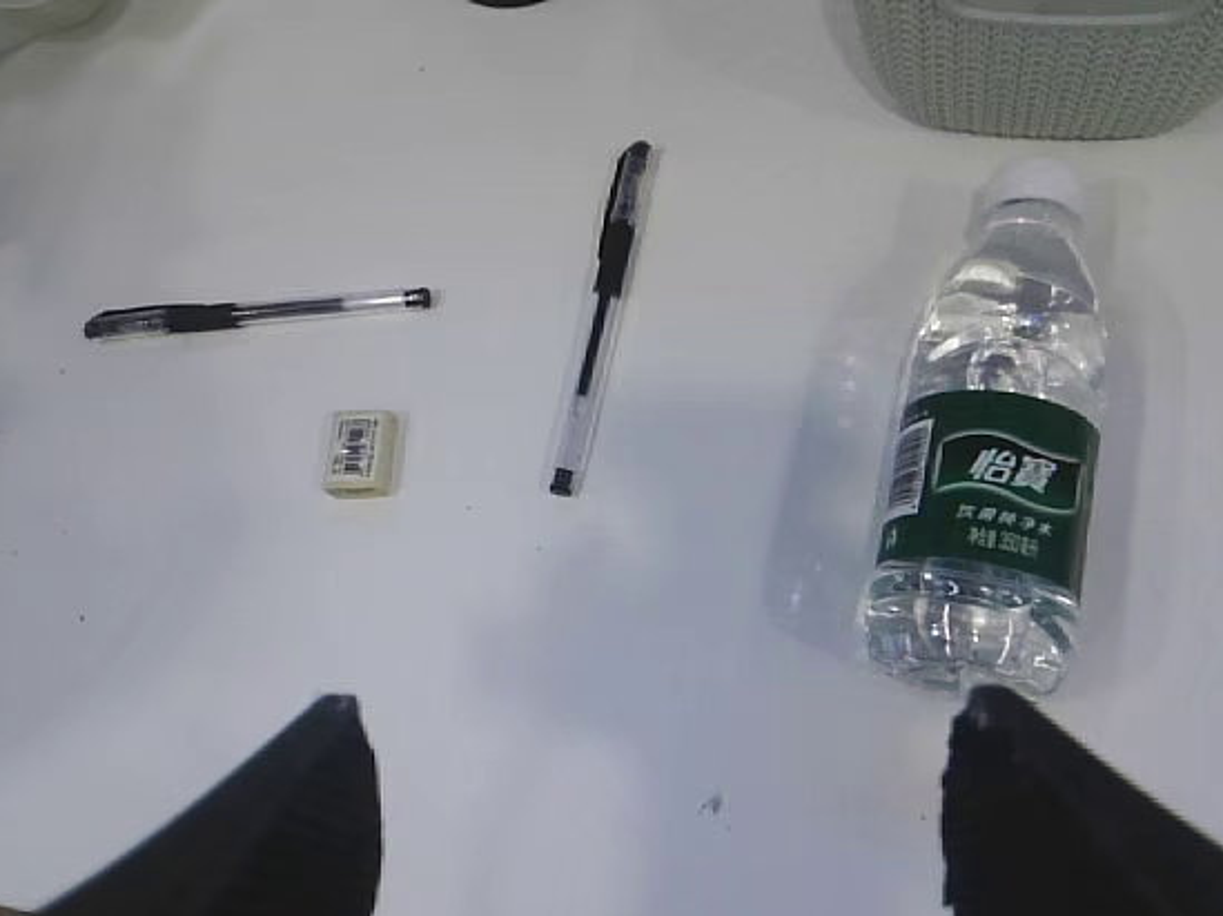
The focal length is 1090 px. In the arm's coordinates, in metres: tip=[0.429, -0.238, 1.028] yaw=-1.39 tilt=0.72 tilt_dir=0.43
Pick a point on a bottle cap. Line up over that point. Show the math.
Bottle cap: at (1028, 179)
Spot straight below the gripper: (801, 764)
Error right in the picture ≈ 0.084 m
Error up in the picture ≈ 0.184 m
Picture right, in the arm's axes = (cos(yaw), sin(yaw)) = (cos(-1.39), sin(-1.39)) = (0.180, -0.984)
Picture up, in the arm's axes = (-sin(yaw), cos(yaw)) = (0.984, 0.180)
Move = error right × picture right + error up × picture up = 0.084 × (0.180, -0.984) + 0.184 × (0.984, 0.180) = (0.196, -0.050) m
Target = tip + move = (0.429, -0.238) + (0.196, -0.050) = (0.625, -0.288) m
Distance to move = √(0.196² + (-0.050)²) = 0.202 m
Lined up to begin with (within 0.02 m)? 0.202 ≥ 0.02, so no
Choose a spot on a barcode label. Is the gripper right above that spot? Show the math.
Barcode label: at (910, 462)
Spot straight below the gripper: (801, 764)
Error right in the picture ≈ 0.039 m
Error up in the picture ≈ 0.087 m
Picture right, in the arm's axes = (cos(yaw), sin(yaw)) = (cos(-1.39), sin(-1.39)) = (0.180, -0.984)
Picture up, in the arm's axes = (-sin(yaw), cos(yaw)) = (0.984, 0.180)
Move = error right × picture right + error up × picture up = 0.039 × (0.180, -0.984) + 0.087 × (0.984, 0.180) = (0.093, -0.023) m
Target = tip + move = (0.429, -0.238) + (0.093, -0.023) = (0.522, -0.261) m
Distance to move = √(0.093² + (-0.023)²) = 0.096 m
Lined up (within 0.02 m)? 0.096 ≥ 0.02, so no
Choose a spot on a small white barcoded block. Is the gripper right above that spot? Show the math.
Small white barcoded block: at (359, 469)
Spot straight below the gripper: (801, 764)
Error right in the picture ≈ -0.160 m
Error up in the picture ≈ 0.111 m
Picture right, in the arm's axes = (cos(yaw), sin(yaw)) = (cos(-1.39), sin(-1.39)) = (0.180, -0.984)
Picture up, in the arm's axes = (-sin(yaw), cos(yaw)) = (0.984, 0.180)
Move = error right × picture right + error up × picture up = -0.160 × (0.180, -0.984) + 0.111 × (0.984, 0.180) = (0.080, 0.177) m
Target = tip + move = (0.429, -0.238) + (0.080, 0.177) = (0.509, -0.061) m
Distance to move = √(0.080² + 0.177²) = 0.194 m
Lined up (within 0.02 m)? 0.194 ≥ 0.02, so no
